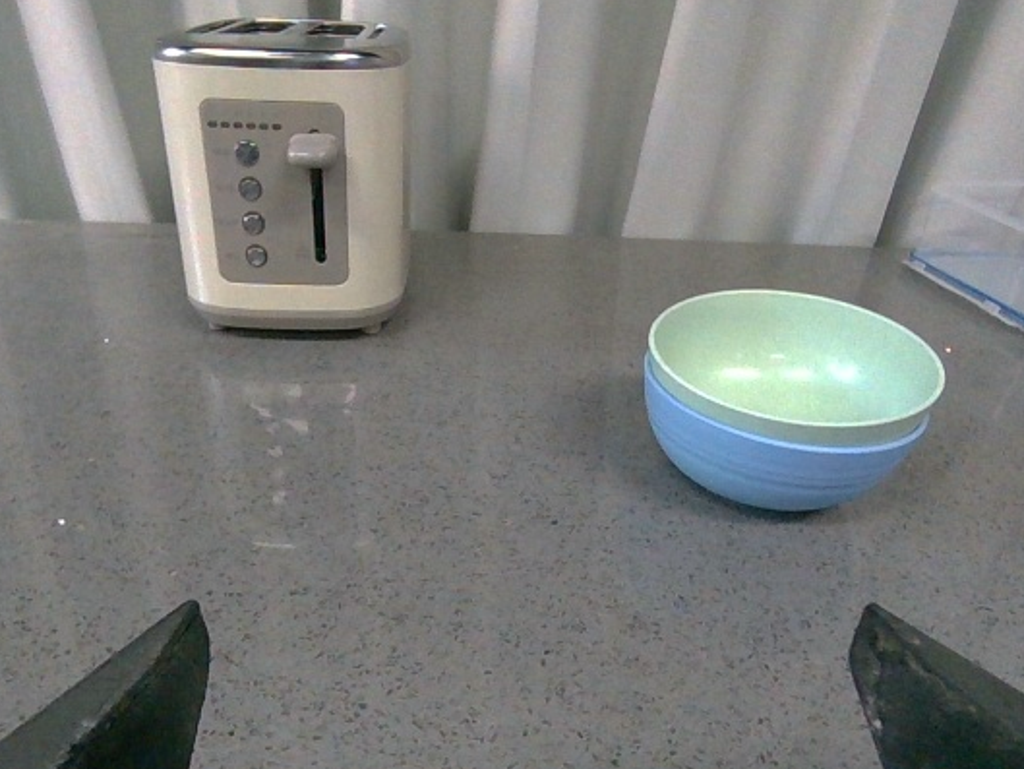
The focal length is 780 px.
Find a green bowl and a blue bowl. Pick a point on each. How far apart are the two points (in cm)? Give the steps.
Green bowl: at (796, 369), depth ≈ 42.2 cm
Blue bowl: at (757, 471), depth ≈ 33.8 cm
Offset in the image plane ≈ 7.9 cm
Depth offset = 42.2 - 33.8 = 8.4 cm
Total distance = √(offset in the image plane² + depth offset²) = √(7.9² + 8.4²) = 11.5 cm
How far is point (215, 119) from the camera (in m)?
0.446
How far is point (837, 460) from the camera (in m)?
0.323
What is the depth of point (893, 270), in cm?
72.0
